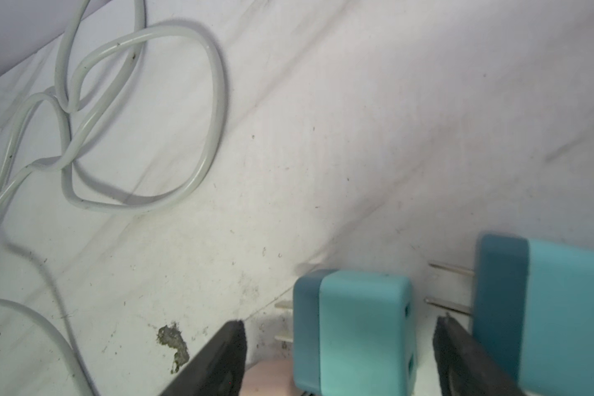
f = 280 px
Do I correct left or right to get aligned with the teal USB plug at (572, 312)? right
